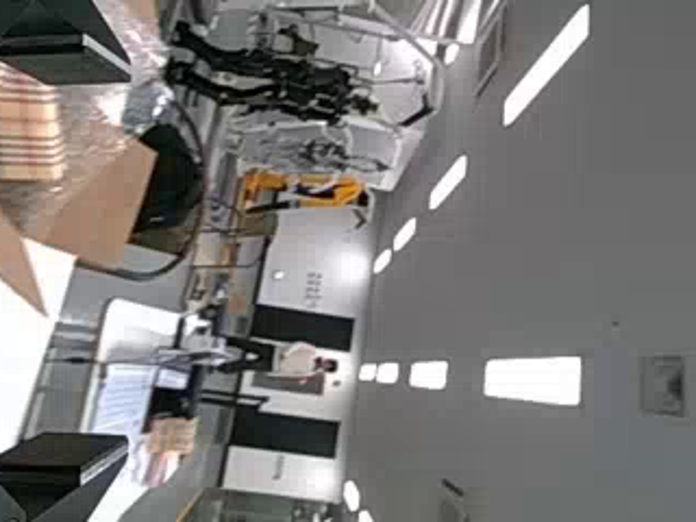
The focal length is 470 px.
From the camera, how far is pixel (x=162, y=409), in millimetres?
The depth is 1556 millimetres.
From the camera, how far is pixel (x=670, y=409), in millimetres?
The depth is 1969 millimetres.
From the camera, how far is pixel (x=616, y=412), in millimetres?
The depth is 2295 millimetres.
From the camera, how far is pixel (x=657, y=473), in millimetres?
The depth is 1982 millimetres.
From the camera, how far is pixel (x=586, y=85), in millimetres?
The depth is 3121 millimetres.
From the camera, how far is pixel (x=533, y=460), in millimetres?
The depth is 2969 millimetres.
